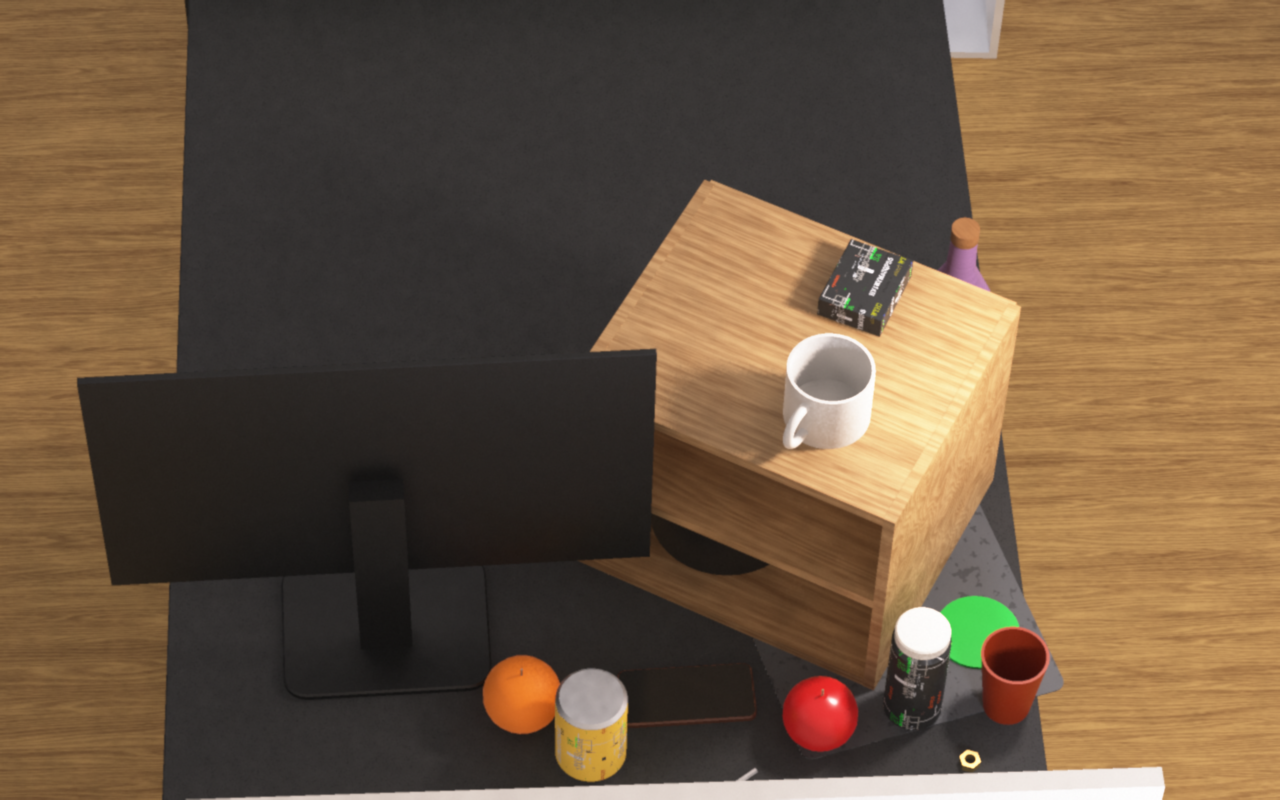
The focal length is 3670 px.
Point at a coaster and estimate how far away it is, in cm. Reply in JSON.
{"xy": [974, 627], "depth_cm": 392.9}
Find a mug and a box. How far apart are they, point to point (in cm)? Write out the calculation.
Mug: at (827, 392), depth ≈ 373.1 cm
Box: at (865, 287), depth ≈ 378.4 cm
Gap across the image ≈ 11.6 cm
Depth gap = 378.4 - 373.1 = 5.3 cm
Total distance = √(gap across the image² + depth gap²) = √(11.6² + 5.3²) = 12.8 cm
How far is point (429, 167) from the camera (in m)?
4.31
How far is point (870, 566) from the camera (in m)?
3.79
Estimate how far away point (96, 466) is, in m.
3.64
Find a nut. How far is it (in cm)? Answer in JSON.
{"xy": [969, 756], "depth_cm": 383.2}
